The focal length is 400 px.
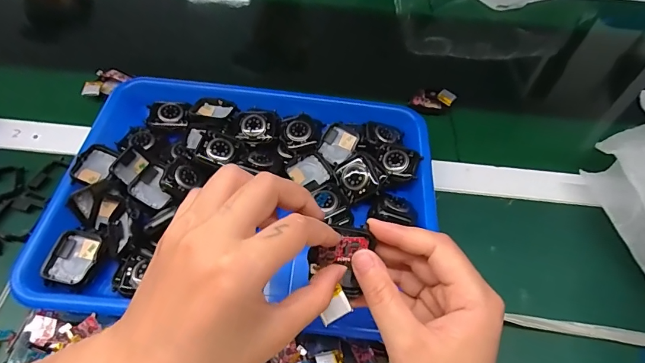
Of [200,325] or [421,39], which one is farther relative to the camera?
[421,39]

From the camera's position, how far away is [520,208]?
39.4 cm

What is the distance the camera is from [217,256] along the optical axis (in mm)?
165

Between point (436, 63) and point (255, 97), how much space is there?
60.35 inches

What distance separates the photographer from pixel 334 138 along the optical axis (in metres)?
0.40

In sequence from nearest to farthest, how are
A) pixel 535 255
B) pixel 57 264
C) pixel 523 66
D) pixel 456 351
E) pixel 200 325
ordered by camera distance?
pixel 200 325 → pixel 456 351 → pixel 57 264 → pixel 535 255 → pixel 523 66

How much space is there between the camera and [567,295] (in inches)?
13.69

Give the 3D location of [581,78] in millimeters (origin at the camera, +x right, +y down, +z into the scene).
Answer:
(1063, -421, 1623)

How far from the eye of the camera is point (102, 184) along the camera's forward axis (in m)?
0.34

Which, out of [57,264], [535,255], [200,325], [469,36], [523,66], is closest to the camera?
[200,325]

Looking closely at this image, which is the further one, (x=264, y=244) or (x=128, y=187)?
(x=128, y=187)

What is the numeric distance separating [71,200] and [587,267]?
453 millimetres

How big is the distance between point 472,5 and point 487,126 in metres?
1.31

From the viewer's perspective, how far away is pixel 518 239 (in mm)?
377

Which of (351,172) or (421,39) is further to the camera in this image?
(421,39)

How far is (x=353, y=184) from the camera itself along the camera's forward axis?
362mm

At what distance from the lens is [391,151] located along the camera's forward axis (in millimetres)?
380

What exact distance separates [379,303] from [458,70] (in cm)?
182.5

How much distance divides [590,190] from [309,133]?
0.919 feet

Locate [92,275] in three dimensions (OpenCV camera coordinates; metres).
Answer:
(-0.179, 0.073, 0.308)

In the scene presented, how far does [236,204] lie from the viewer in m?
0.19

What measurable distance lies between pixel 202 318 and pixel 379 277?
9.8 centimetres

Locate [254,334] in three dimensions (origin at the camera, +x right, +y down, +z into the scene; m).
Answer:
(-0.032, 0.071, 0.185)
